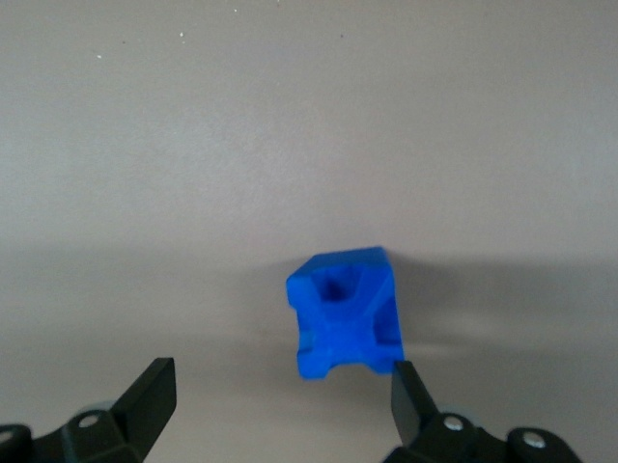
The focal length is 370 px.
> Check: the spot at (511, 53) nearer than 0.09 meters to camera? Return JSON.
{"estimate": false}
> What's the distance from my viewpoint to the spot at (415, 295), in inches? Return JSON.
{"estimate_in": 9.0}
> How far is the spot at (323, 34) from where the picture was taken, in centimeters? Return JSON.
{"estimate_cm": 22.6}
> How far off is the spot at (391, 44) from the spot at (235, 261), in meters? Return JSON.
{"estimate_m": 0.165}
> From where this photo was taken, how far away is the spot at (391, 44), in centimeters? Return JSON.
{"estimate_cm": 22.1}
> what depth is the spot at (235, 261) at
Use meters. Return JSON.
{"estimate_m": 0.242}
